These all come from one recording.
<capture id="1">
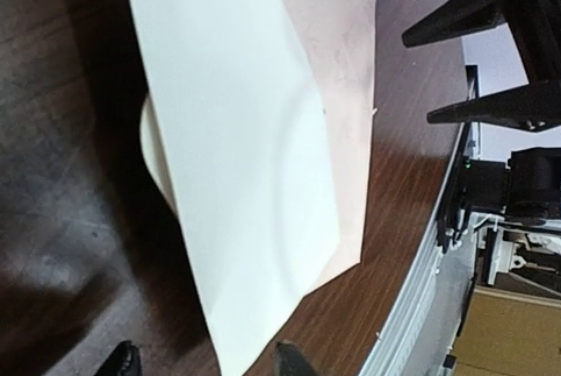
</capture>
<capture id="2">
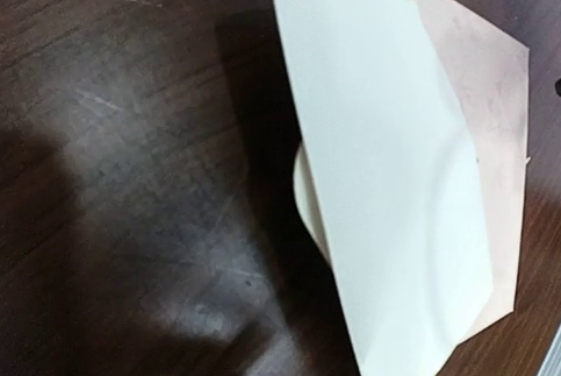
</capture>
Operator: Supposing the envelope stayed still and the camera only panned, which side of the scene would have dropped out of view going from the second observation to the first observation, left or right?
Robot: left
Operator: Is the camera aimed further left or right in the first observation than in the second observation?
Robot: right
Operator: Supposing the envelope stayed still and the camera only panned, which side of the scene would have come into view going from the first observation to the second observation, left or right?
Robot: left
